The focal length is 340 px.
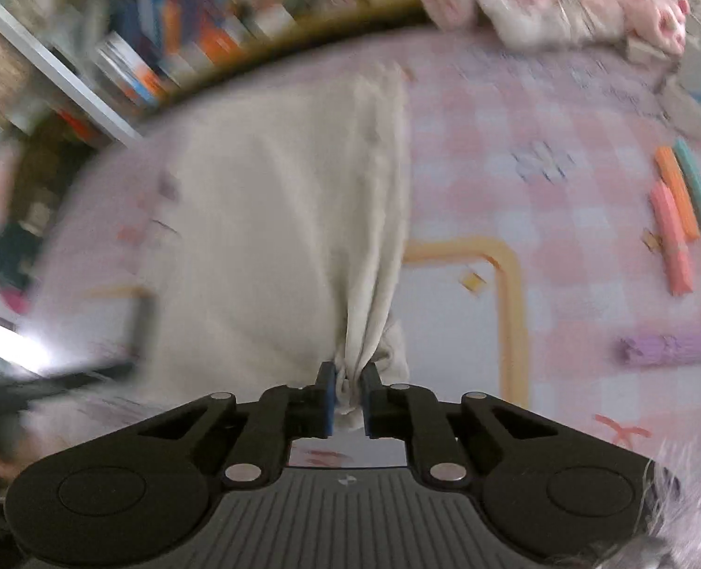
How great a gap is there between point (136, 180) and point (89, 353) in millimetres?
285

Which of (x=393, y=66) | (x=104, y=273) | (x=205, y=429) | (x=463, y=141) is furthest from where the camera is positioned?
(x=104, y=273)

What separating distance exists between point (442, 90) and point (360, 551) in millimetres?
328

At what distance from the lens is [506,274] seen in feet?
0.615

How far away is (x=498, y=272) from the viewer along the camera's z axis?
0.190m

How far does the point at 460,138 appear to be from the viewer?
0.794 feet

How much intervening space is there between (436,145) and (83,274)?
0.510 meters

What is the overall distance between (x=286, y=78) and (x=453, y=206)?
321mm

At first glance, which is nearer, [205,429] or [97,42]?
[205,429]

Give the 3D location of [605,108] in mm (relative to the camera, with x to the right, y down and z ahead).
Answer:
(208, -144, 200)

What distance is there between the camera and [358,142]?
0.201 meters

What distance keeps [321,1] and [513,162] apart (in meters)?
0.398

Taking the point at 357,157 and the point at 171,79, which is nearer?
the point at 357,157

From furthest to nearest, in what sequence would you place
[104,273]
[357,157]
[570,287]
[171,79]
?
1. [171,79]
2. [104,273]
3. [357,157]
4. [570,287]

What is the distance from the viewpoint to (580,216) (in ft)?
0.592

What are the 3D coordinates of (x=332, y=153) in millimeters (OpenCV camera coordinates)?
(-11, -79, 199)

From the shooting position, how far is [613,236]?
16.7 centimetres

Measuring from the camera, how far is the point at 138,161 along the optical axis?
0.500m

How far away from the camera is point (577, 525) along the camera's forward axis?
0.037 metres

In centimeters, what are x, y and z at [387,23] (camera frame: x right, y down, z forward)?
(5.1, -34.5, 36.4)

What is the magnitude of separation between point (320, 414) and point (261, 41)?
529 millimetres

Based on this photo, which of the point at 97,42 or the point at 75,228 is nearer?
the point at 97,42

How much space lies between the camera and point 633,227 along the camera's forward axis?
16.2 centimetres
